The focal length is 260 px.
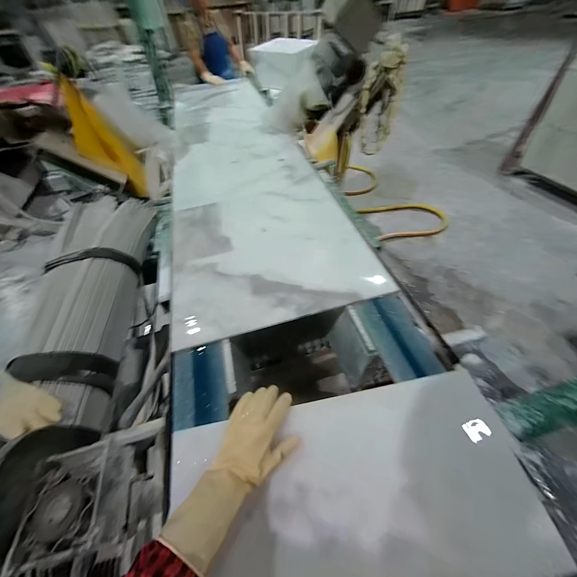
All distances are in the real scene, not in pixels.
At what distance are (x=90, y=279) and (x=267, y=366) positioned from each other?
2.215 feet

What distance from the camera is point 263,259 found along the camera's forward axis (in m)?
0.814

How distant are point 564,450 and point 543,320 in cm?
69.5

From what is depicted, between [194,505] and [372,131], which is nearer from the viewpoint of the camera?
[194,505]

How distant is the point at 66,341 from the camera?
0.735 meters

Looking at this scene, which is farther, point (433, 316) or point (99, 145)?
point (433, 316)

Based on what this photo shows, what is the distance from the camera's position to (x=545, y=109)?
1836 millimetres

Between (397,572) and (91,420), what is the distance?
2.541ft

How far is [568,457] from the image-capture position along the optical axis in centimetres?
105.7

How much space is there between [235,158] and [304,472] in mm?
1258

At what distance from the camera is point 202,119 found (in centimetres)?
175.2

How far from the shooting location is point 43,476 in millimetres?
433

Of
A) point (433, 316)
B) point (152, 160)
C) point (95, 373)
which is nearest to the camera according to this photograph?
point (95, 373)

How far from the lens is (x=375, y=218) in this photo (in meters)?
2.104

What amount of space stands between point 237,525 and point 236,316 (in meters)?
0.405

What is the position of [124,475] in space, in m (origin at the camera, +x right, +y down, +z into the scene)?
(-0.301, 0.342, 0.472)

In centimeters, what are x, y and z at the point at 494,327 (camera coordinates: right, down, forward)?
(114.5, 21.8, 142.8)

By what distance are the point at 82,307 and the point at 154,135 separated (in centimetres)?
92.5

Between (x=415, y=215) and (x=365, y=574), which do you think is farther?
(x=415, y=215)

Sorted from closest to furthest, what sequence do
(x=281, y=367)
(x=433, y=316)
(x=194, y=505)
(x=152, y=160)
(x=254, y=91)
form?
(x=194, y=505)
(x=281, y=367)
(x=152, y=160)
(x=433, y=316)
(x=254, y=91)

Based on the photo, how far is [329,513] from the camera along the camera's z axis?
43.3 centimetres

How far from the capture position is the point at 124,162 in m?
1.132

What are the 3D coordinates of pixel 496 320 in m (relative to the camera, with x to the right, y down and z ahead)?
(1.161, 0.176, 1.434)
